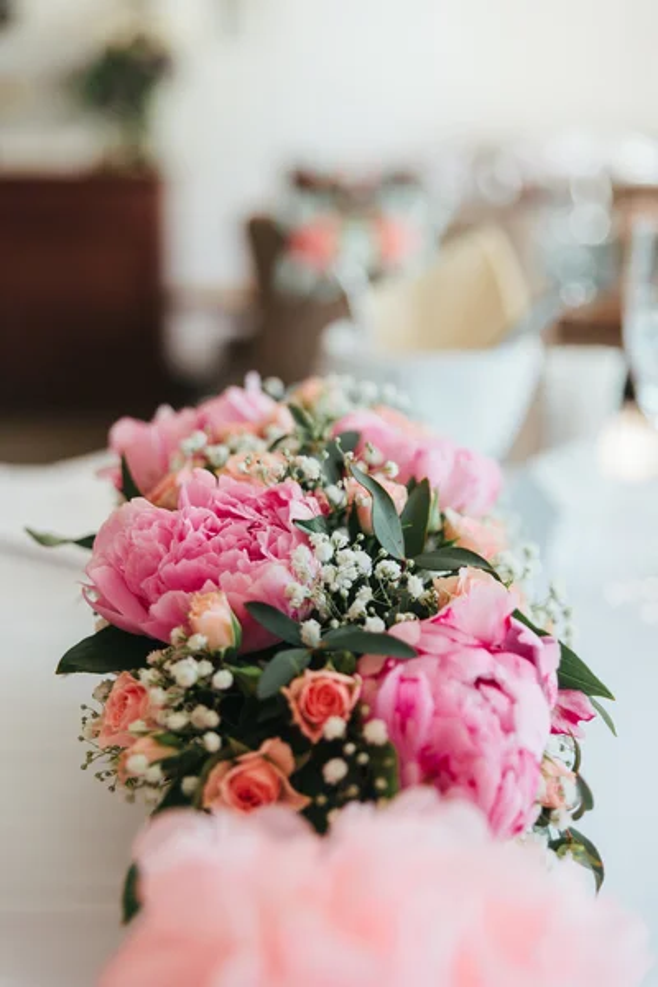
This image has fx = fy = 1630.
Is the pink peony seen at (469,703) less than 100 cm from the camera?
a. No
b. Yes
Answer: b
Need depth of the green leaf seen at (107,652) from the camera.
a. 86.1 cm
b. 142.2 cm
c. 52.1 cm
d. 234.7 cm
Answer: a
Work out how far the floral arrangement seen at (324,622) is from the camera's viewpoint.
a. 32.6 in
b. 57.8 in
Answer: a
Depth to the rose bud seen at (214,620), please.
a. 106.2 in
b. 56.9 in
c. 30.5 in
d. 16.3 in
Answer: c
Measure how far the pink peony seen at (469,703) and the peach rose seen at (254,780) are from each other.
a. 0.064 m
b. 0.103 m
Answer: b
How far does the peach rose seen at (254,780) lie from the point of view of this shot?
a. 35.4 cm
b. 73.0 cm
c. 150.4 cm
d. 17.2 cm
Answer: b
